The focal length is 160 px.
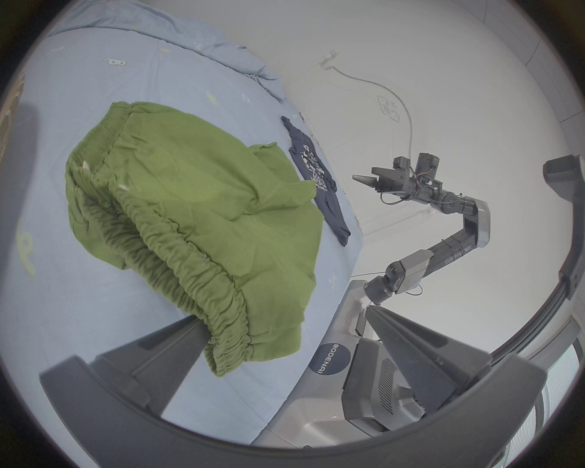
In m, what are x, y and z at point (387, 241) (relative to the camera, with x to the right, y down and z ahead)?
(0.595, 0.042, 0.906)

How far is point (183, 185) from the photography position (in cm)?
14.1

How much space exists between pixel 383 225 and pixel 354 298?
643 mm

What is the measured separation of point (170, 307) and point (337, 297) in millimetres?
381

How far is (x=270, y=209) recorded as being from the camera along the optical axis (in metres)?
0.280

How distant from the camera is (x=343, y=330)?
317 millimetres

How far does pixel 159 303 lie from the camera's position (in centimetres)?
11.1

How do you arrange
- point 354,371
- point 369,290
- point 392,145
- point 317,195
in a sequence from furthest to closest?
point 392,145 > point 317,195 > point 369,290 > point 354,371

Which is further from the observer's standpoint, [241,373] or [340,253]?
[340,253]

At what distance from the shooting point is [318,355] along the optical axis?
24.2 centimetres

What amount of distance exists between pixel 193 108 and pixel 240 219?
0.827ft

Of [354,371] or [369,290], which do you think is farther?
[369,290]

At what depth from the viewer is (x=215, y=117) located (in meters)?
0.264

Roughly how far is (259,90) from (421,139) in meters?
0.936

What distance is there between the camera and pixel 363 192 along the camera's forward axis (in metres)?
0.934

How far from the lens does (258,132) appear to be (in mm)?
390

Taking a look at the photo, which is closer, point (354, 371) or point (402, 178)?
point (354, 371)

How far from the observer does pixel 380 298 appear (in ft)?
1.450

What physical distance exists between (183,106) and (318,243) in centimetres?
40.9

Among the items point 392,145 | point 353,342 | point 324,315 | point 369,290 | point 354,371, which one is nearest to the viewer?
point 354,371

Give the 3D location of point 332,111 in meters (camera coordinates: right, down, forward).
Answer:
(0.273, -0.859, 0.911)

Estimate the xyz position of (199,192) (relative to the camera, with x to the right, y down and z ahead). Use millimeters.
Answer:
(-99, -45, 149)

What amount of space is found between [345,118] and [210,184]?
3.648ft
